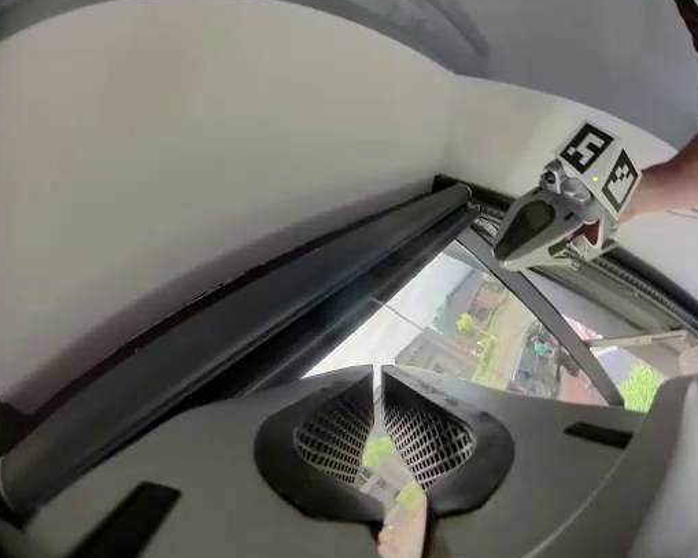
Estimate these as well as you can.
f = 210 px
Query: Find the real distance, not the image one, between the surface at (313,390) and the surface at (546,204). I need it in centimeters. Reply in plain English.
Result: As the crow flies, the surface at (313,390) to the surface at (546,204) is 30.1 cm.
Query: What distance separates the surface at (477,392) from the surface at (392,435)? I need it in centimeters. Reply in plain English.
Result: A straight line from the surface at (477,392) to the surface at (392,435) would be 5.2 cm long.
Query: what is distance of the surface at (477,392) to the camera
I need it in centimeters. Reply in plain English.
Result: The camera's distance to the surface at (477,392) comes out to 6.7 cm.
Query: what is distance of the surface at (392,435) to the camera
I need it in centimeters. Reply in plain English.
Result: Relative to the camera, the surface at (392,435) sits at a depth of 9.2 cm.
Query: Is the surface at (476,150) in excess of 80 cm from the lens? Yes or no?
Result: No
Query: The surface at (291,420) and the surface at (476,150): distance? I need it in centimeters. Reply in plain English.
Result: A straight line from the surface at (291,420) to the surface at (476,150) would be 56.5 cm long.
Query: Estimate depth: the surface at (291,420). I need it in centimeters. Reply in plain English.
Result: The range from the camera to the surface at (291,420) is 6.3 cm.
Query: So which is further, the surface at (517,158) or the surface at (313,390)? Reply in plain English.
Result: Between the surface at (517,158) and the surface at (313,390), the one lying at greater depth is the surface at (517,158).
